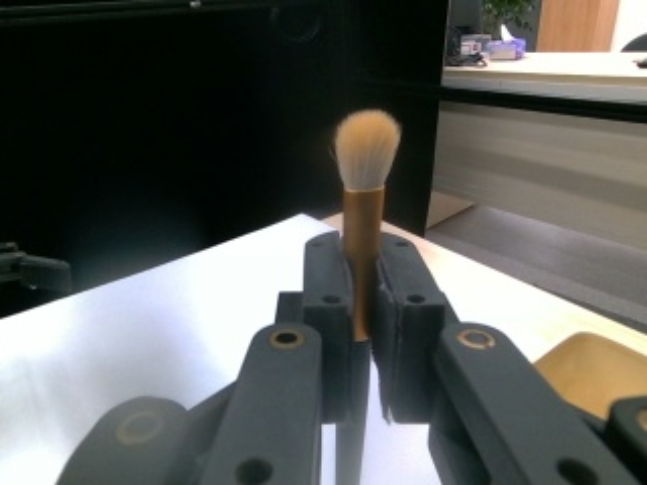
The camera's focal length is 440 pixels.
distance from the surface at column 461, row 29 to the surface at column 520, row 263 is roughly 1.03 m
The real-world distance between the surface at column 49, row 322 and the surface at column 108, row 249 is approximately 0.81 m.
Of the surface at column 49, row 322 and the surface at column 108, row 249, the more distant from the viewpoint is the surface at column 108, row 249.
